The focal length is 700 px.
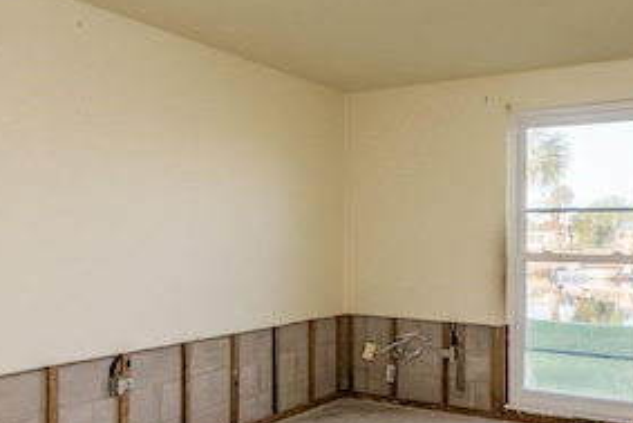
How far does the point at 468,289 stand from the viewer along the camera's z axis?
17.3ft

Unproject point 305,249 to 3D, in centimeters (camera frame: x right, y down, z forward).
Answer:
(-8, 30, 540)

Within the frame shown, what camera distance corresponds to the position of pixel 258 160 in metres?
4.96

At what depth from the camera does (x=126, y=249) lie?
13.0 feet

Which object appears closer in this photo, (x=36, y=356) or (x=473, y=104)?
(x=36, y=356)

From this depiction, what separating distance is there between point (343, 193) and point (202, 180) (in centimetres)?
169

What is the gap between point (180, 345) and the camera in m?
4.29

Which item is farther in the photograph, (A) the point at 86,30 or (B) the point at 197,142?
(B) the point at 197,142

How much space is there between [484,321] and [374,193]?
1.36 metres

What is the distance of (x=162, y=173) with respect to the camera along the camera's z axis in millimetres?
4188

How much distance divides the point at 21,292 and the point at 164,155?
3.90 feet

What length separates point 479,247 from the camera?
5236mm

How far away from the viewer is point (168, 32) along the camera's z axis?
4.24 m

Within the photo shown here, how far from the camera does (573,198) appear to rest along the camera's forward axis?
493cm

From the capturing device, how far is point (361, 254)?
582cm

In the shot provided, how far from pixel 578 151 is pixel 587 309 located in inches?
44.2

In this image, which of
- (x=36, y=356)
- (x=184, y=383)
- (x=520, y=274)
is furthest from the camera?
(x=520, y=274)

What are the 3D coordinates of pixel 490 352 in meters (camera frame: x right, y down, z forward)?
(1.31, 1.05, 5.15)

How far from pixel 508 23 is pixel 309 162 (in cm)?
202

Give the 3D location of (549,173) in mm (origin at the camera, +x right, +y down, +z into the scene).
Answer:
(1693, -272, 5037)

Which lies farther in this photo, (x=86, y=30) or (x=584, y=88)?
(x=584, y=88)

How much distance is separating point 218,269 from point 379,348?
5.70 feet

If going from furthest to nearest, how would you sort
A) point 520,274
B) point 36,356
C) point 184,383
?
point 520,274, point 184,383, point 36,356
